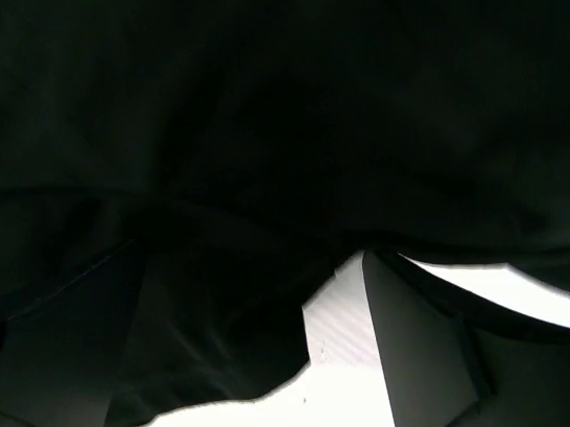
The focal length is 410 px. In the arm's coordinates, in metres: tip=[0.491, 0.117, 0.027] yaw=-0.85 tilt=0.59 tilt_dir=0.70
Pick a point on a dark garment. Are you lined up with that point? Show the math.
Dark garment: pixel (265, 113)
Where the gripper would land: (252, 245)
Error right in the image ≈ 0.005 m
Error up in the image ≈ 0.049 m
Image right, in the arm's axes = (cos(yaw), sin(yaw)) = (cos(-0.85), sin(-0.85)) = (0.660, -0.751)
Image up, in the arm's axes = (-sin(yaw), cos(yaw)) = (0.751, 0.660)
Move = error right × image right + error up × image up = 0.005 × (0.660, -0.751) + 0.049 × (0.751, 0.660) = (0.040, 0.029) m
New position = tip + move = (0.491, 0.117) + (0.040, 0.029) = (0.531, 0.146) m
Length of the move = √(0.040² + 0.029²) = 0.049 m
Lined up (within 0.02 m)? 0.049 ≥ 0.02, so no
